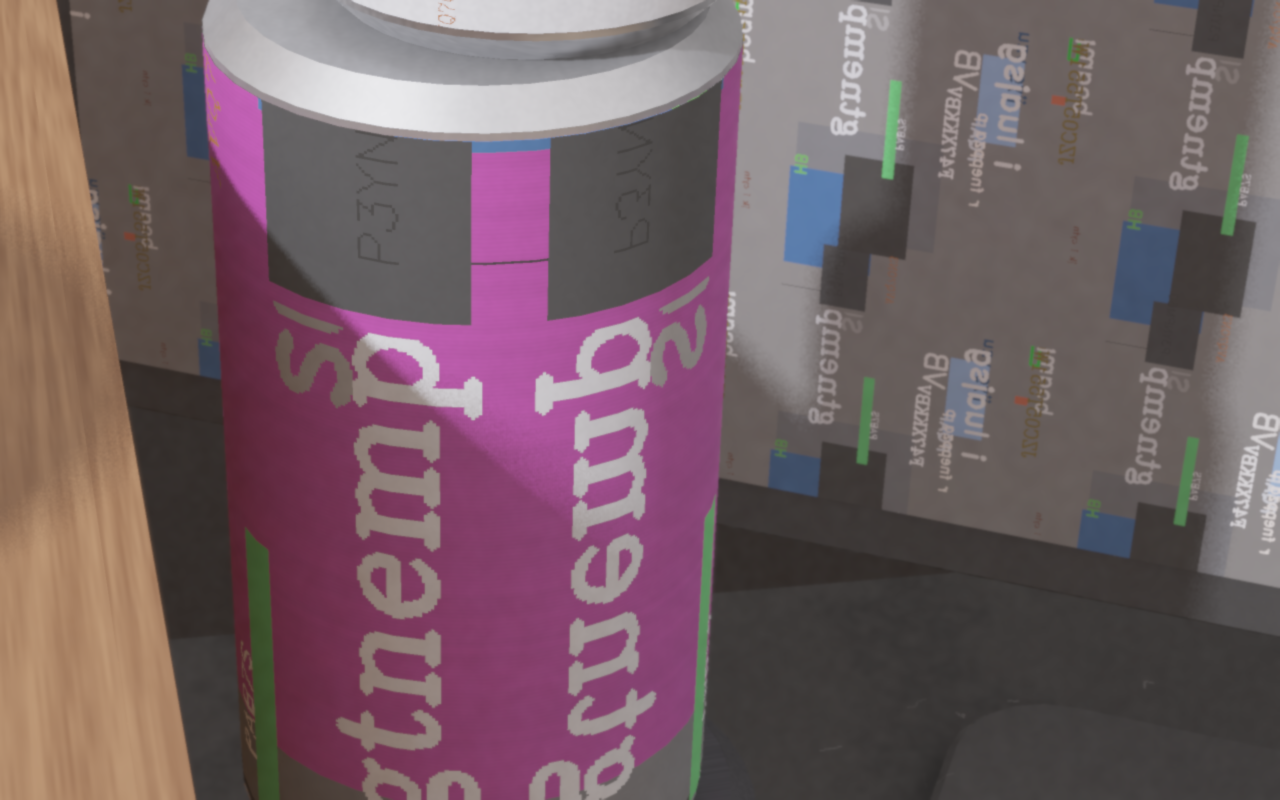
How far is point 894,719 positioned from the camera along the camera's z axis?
0.641 m

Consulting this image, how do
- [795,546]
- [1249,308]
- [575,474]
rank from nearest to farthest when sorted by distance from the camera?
[575,474], [1249,308], [795,546]

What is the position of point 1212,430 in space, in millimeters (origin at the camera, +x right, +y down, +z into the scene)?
(104, 6, 485)

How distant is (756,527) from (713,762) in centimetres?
13.7

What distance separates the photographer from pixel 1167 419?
0.487 meters

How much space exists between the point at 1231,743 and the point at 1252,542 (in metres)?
0.140

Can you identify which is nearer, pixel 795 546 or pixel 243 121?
pixel 243 121

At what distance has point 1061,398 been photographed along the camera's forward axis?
491mm

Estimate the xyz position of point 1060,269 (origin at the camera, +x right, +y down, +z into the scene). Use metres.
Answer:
(0.075, -0.023, 0.479)

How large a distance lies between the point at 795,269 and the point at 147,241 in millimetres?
135

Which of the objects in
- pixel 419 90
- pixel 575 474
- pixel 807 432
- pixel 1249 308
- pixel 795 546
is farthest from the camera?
pixel 795 546

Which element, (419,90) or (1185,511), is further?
(1185,511)

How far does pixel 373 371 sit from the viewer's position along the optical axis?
31.7cm

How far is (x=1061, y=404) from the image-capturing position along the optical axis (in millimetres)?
492

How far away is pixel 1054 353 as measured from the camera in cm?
48.7

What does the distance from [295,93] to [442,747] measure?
90 mm

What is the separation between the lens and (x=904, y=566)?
905 mm

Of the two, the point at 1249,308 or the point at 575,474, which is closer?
the point at 575,474

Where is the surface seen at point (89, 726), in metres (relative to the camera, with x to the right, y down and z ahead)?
(-0.041, 0.024, 0.200)

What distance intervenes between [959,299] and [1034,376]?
0.066 feet

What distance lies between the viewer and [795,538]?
52.5 centimetres

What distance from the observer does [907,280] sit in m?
0.489

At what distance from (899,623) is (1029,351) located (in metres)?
0.197
